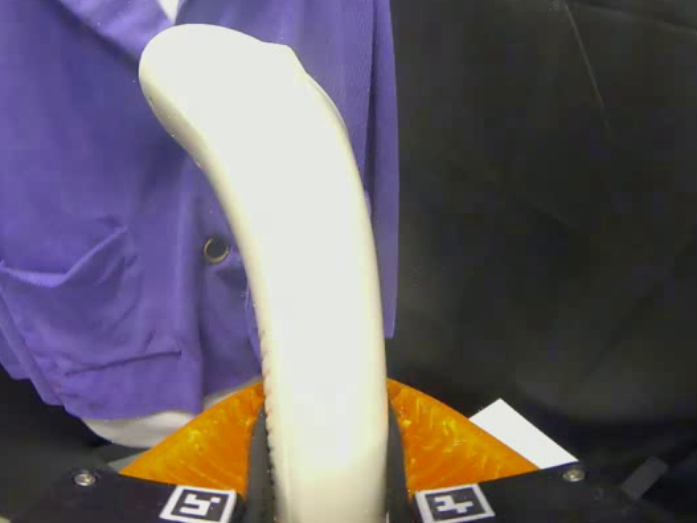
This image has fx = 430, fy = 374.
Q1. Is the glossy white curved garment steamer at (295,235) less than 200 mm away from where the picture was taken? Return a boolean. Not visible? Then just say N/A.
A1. True.

